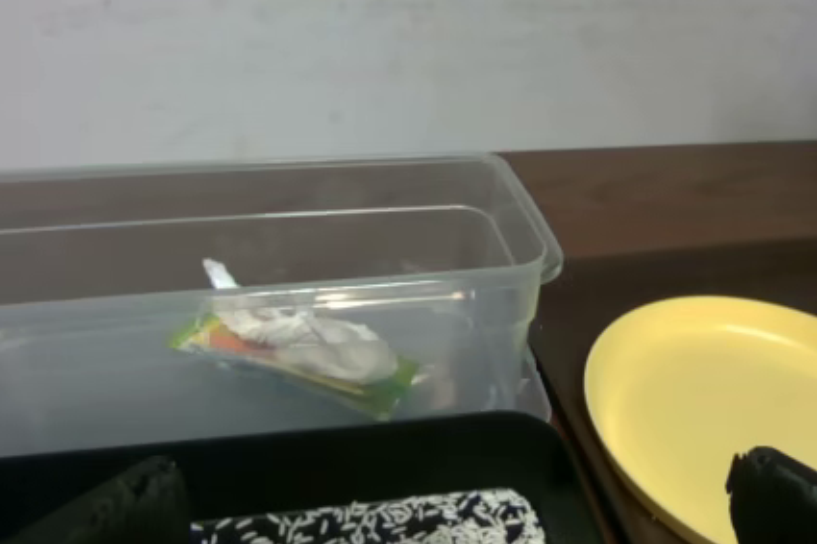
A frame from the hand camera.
> By how much, and which way, is the round pale-yellow plate near (725, 375) off to the side of the gripper (meters)? Number only. Positive means right.
0.15
> Does the TCP fall short of the round pale-yellow plate near (725, 375) after 0.098m along its heading?
yep
